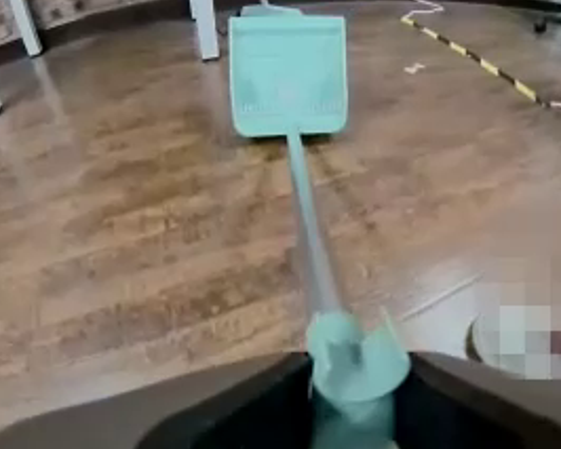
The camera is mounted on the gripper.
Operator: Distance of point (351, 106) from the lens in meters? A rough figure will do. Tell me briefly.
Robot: Point (351, 106) sits about 0.71 m away.
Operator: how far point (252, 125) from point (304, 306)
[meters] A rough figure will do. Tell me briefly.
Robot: I get 0.37 m.
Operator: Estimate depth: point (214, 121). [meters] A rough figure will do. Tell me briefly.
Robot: I'd say 0.69 m.
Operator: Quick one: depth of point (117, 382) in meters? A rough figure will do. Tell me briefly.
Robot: Roughly 0.37 m from the viewpoint.
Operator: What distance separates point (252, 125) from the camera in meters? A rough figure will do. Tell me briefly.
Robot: Approximately 0.61 m.
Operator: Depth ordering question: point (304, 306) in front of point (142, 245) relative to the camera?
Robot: yep
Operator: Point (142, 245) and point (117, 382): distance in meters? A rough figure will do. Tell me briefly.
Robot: Approximately 0.20 m.
